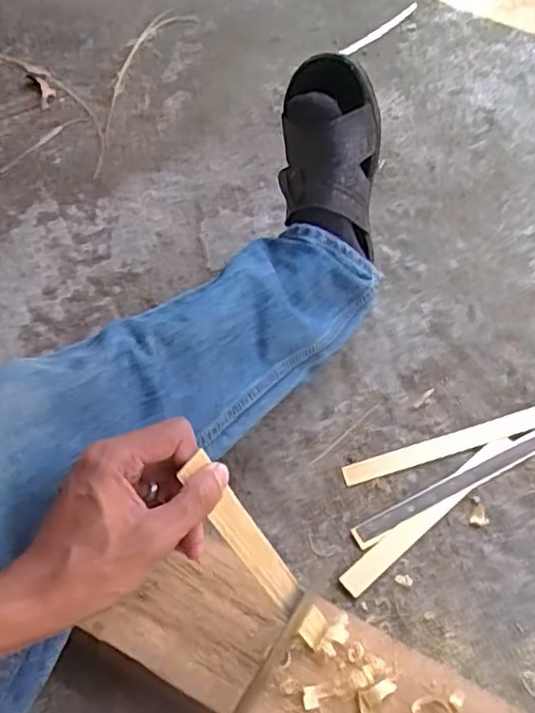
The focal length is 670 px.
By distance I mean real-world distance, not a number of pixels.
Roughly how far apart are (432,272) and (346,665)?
469mm

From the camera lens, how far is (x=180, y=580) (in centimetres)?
55.3

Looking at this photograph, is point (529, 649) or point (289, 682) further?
point (529, 649)

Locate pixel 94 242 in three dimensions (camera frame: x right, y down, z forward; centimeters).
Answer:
(-22.0, -14.5, 85.5)

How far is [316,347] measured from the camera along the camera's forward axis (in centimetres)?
65.0

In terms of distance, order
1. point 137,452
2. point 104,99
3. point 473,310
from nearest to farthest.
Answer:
point 137,452
point 473,310
point 104,99

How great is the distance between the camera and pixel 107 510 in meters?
0.36

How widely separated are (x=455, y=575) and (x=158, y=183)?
0.62 metres

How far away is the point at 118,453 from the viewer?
379 millimetres

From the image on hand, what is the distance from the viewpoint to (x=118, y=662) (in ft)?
1.85

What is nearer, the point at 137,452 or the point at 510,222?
the point at 137,452

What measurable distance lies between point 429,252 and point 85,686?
59.3 centimetres

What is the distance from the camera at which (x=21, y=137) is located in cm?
98.2

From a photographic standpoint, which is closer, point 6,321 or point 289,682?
point 289,682

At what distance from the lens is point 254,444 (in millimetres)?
687

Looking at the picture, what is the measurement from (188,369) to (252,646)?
0.22 metres

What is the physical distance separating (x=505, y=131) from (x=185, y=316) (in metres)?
0.63

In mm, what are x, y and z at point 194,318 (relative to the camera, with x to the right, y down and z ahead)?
(-60, -31, 547)

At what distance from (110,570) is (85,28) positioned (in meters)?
1.01

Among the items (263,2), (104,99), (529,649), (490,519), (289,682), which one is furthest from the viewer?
(263,2)

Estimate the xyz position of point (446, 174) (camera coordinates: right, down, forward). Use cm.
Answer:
(24.1, -24.6, 89.2)

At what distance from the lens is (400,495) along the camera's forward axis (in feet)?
2.13

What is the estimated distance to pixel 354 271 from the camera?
2.261 feet
